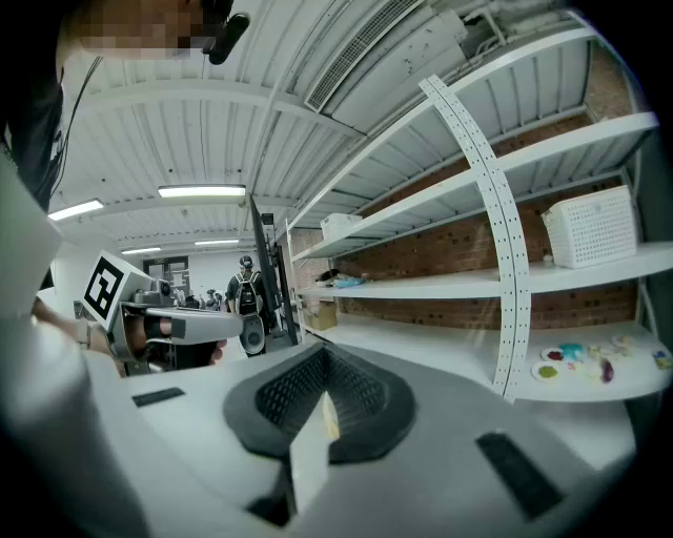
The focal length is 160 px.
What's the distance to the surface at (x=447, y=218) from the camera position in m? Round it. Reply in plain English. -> That's 1.0 meters.
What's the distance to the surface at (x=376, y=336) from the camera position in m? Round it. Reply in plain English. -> That's 1.2 meters.
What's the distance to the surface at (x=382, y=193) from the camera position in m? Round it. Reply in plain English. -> That's 1.5 meters.
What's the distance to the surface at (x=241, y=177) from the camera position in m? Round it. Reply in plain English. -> That's 2.1 meters.
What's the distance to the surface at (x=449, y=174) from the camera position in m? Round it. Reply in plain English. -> That's 0.9 meters.
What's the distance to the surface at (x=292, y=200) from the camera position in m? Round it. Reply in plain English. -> That's 3.2 meters.
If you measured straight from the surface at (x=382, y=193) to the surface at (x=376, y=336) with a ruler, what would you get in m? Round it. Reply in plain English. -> Approximately 1.3 meters.
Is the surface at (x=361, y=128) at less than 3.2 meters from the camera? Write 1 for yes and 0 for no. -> 1
